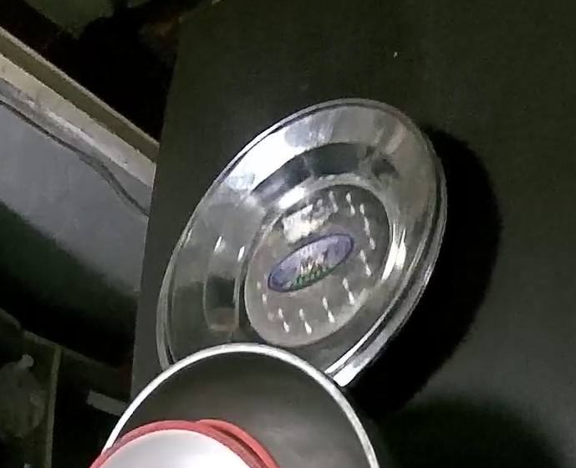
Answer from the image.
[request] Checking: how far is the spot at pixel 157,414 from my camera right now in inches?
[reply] 7.3 inches.
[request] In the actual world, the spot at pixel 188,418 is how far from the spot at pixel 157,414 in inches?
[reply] 0.4 inches.
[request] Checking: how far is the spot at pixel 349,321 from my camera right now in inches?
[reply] 10.7 inches.
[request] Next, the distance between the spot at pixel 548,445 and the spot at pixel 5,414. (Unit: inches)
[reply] 48.7 inches.
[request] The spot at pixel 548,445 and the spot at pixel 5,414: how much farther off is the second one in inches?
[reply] 38.7 inches.
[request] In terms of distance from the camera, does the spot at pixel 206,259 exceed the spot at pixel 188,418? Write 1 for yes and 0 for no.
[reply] 1
